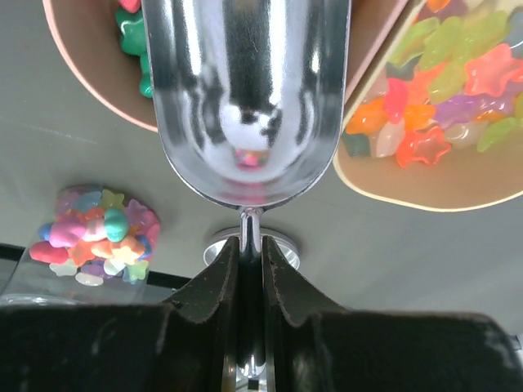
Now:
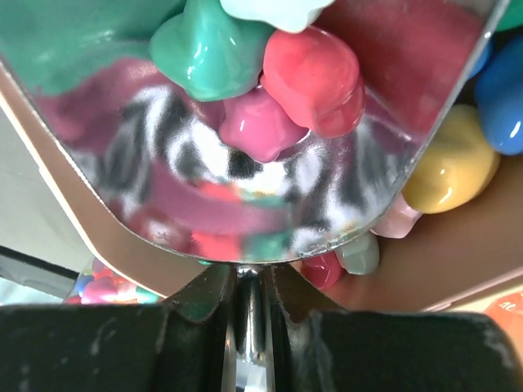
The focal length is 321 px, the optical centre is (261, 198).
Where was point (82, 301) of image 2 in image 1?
[51, 239]
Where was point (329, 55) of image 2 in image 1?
out of view
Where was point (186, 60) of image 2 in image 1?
out of view
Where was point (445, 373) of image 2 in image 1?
on the gripper
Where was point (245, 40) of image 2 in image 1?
out of view
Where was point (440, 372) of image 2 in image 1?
on the gripper
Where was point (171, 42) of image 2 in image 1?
out of view
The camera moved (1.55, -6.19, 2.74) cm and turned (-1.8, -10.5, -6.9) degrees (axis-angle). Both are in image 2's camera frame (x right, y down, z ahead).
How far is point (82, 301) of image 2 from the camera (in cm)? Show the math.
Match in image 1: (51, 239)
Lens distortion: small
With the camera's turn undone = (51, 239) rotated by (1.8, 10.5, 6.9) degrees = (125, 206)
Parallax in y = 206 - 301 = -95 px
Pixels from centre = 206 - 198 = 8 px
Depth = (focal length * move down - pixels from centre * move ahead) / parallax = (321 * (-6.19) - 8 * 2.74) / (-95) = (-1986.99 - 21.92) / (-95) = -2008.91 / (-95) = 21.1 cm
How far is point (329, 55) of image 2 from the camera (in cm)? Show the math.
Match in image 1: out of view, so can't triangulate
Depth: about 6.1 cm
